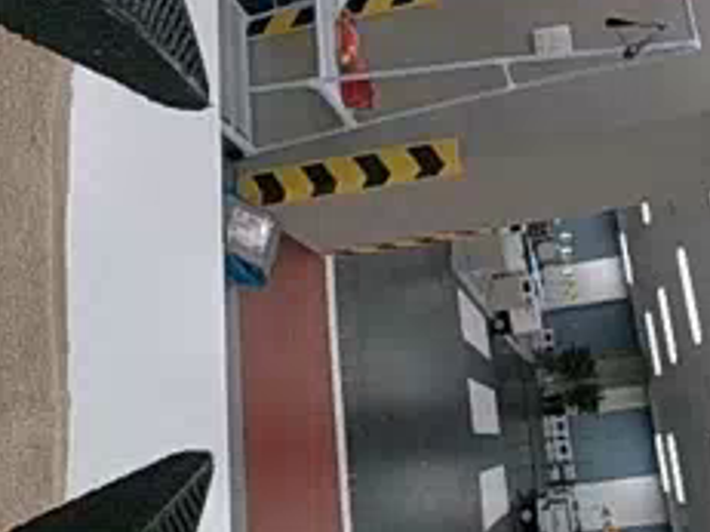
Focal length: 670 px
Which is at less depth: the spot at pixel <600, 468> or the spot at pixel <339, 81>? the spot at pixel <339, 81>
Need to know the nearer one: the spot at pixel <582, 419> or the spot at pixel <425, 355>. Closer: the spot at pixel <425, 355>
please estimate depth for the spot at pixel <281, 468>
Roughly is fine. I'd say 255 cm.
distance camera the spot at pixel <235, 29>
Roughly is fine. About 246 cm from the camera.
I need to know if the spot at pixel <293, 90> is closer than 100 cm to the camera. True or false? false
